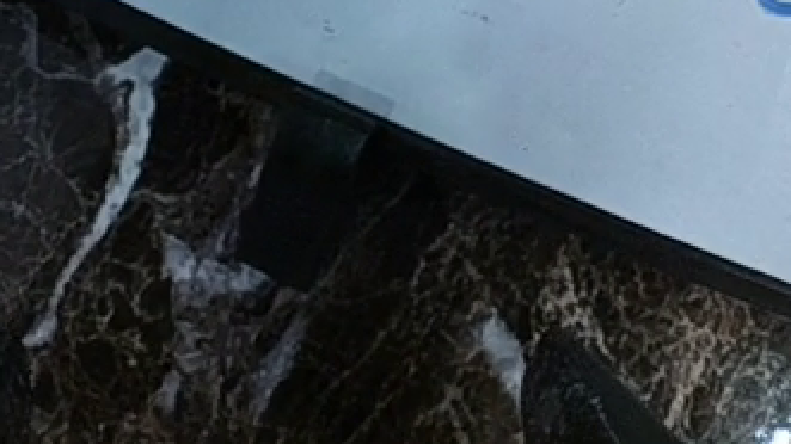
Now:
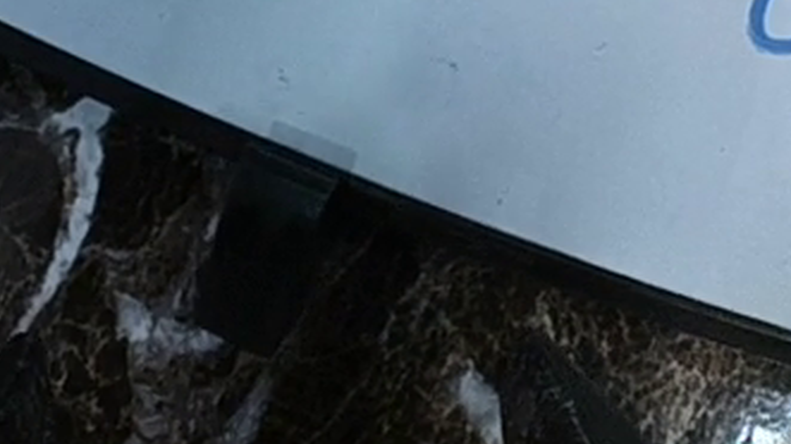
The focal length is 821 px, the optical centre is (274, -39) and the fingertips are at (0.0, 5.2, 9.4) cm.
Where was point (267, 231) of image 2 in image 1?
[307, 175]
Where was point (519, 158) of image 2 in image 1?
[544, 109]
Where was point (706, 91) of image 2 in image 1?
[716, 49]
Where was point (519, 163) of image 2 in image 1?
[543, 113]
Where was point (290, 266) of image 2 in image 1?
[329, 203]
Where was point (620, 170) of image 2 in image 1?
[637, 122]
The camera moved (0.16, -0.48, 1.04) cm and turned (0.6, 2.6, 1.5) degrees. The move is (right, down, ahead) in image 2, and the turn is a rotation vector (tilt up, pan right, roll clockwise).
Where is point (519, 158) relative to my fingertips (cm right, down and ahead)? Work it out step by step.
Same point in image 1: (544, 109)
Lens distortion: significant, but it mostly cancels in the depth
Without the rotation = (544, 109) rotated by (-0.6, -2.6, -1.5) degrees = (508, 109)
Shift in y = 109 − 158 = -49 px
Pixels from centre = 109 − (-39) = 148 px
Depth = (focal length × move down − pixels from centre × move ahead) / shift = (821 × (-0.48) − 148 × 1.04) / (-49) = (-394.08 − 153.92) / (-49) = -548 / (-49) = 11.2 cm
Right of the camera ≈ 3.5 cm
Down from the camera ≈ 2.8 cm
Offset = (right, down, depth) − fingertips = (3.5, 2.8, 11.2) − (0.0, 5.2, 9.4) = (3.5, -2.4, 1.8) cm
Between the fingers? no
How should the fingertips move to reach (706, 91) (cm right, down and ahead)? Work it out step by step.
Same point in image 1: (716, 49)
Lens distortion: too large to triangulate
Estimated depth ≈ 9.2 cm
Right of the camera ≈ 5.4 cm
Down from the camera ≈ 1.6 cm
Offset = (right, down, depth) − fingertips = (5.4, 1.6, 9.2) − (0.0, 5.2, 9.4) = (5.4, -3.6, -0.2) cm
Between the fingers? no
